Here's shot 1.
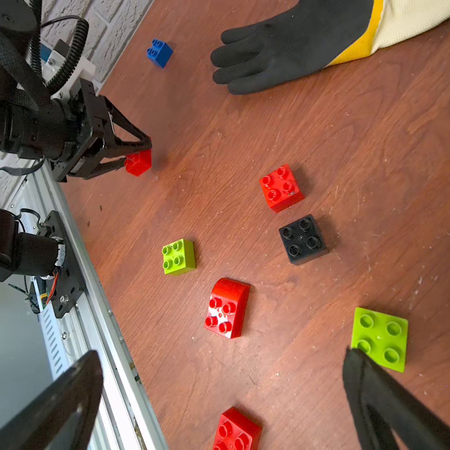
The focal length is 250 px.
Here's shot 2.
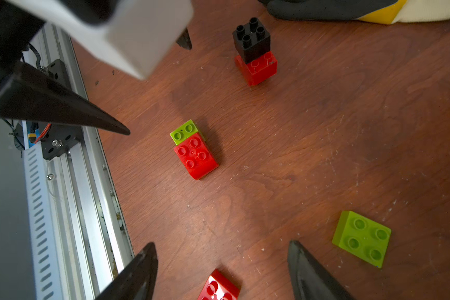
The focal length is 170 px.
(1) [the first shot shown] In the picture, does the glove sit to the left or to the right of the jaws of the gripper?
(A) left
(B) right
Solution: B
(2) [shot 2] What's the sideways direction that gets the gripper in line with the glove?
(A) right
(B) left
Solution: A
